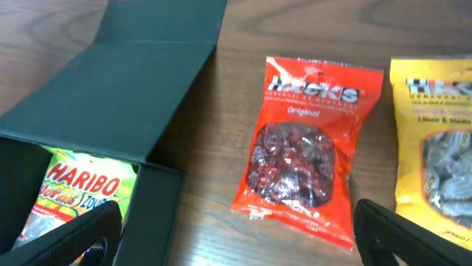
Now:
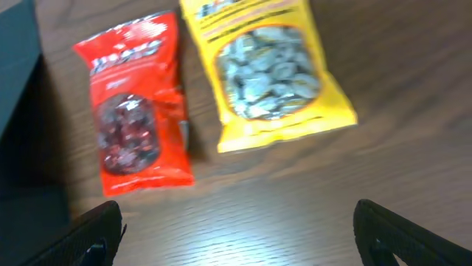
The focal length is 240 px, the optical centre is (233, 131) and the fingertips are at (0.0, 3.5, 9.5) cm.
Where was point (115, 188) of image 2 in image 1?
[249, 207]
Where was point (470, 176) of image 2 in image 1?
out of view
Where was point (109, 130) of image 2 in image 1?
[271, 150]
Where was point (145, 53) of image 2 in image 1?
[342, 97]
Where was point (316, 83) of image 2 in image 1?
out of view
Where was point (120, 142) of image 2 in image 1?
[278, 167]
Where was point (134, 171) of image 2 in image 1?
[286, 203]
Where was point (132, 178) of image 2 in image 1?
[278, 208]
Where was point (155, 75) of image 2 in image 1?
[349, 124]
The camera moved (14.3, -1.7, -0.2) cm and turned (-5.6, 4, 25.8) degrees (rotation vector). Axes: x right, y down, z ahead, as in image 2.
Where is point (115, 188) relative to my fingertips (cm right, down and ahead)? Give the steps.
Same point in image 1: (249, 207)
Lens distortion: small
With the camera's turn undone = (249, 207) rotated by (5.6, -4, -25.8) degrees = (258, 172)
Disparity in x = 258 - 115 = 143 px
Pixels from centre = 258 - 233 = 25 px
Depth = (focal length * move right - pixels from centre * move ahead) / disparity = (240 * 14.3 - 25 * (-0.2)) / 143 = (3432 - (-5)) / 143 = 3437 / 143 = 24.0 cm
Right of the camera ~ -12.0 cm
Down from the camera ~ 5.7 cm
From the fingertips = (right, down, depth) - fingertips = (-12.0, 5.7, 24.0) - (0.0, 3.5, 9.5) = (-12.0, 2.2, 14.5) cm
Would closing now pinch that exact spot? no
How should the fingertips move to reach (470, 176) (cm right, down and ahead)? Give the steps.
Same point in image 1: out of view, so can't triangulate
Depth by eye ~ 17.9 cm
Right of the camera ~ 17.9 cm
Down from the camera ~ 3.4 cm
From the fingertips = (right, down, depth) - fingertips = (17.9, 3.4, 17.9) - (0.0, 3.5, 9.5) = (17.9, -0.1, 8.4) cm
Would closing now pinch that exact spot? no
